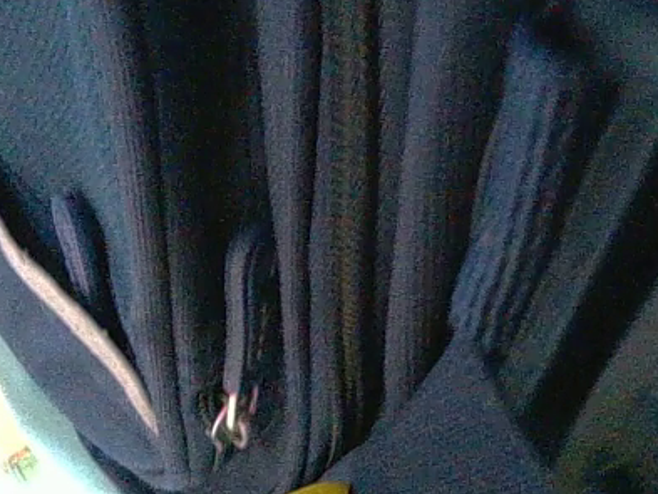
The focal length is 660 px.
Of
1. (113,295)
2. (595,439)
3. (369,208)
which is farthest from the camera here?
(113,295)

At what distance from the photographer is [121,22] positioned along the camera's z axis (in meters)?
0.078

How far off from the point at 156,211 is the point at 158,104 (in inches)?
0.60

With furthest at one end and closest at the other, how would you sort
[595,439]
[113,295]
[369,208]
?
[113,295]
[369,208]
[595,439]

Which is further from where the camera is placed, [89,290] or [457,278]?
[89,290]

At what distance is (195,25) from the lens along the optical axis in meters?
0.083

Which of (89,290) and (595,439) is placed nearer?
(595,439)

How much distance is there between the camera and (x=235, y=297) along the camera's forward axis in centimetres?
10.1

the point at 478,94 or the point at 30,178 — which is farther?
the point at 30,178

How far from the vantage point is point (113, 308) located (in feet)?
0.457

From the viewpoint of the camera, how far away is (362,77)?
7.2 centimetres

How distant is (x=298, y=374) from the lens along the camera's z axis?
0.341 ft

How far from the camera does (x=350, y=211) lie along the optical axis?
0.082 metres

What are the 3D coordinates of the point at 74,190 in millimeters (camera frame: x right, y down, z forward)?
(-50, -11, 133)

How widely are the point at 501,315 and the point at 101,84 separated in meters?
0.056

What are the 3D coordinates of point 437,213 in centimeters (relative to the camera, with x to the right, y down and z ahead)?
(1.2, -0.4, 7.0)

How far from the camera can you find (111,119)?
85mm

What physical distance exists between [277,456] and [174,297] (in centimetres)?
4.7

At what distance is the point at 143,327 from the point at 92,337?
4.4cm

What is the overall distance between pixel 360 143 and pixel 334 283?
0.022 meters

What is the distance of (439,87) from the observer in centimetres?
6.3

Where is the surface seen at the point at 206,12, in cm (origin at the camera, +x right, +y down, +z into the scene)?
(-1.5, -2.9, 8.4)
